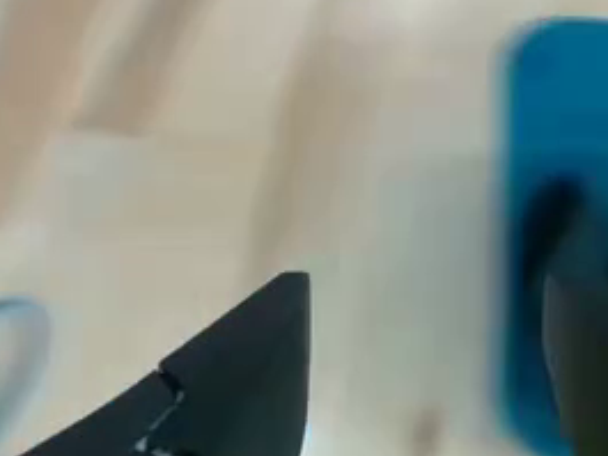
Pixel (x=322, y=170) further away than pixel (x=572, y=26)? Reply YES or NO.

YES

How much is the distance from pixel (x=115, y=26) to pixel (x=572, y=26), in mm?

193 mm

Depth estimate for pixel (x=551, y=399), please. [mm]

236 mm

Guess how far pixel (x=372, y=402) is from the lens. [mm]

248 mm

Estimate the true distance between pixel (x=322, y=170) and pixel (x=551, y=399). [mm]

114 mm

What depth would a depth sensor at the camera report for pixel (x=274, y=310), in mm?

92 mm

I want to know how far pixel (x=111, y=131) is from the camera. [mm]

301 mm

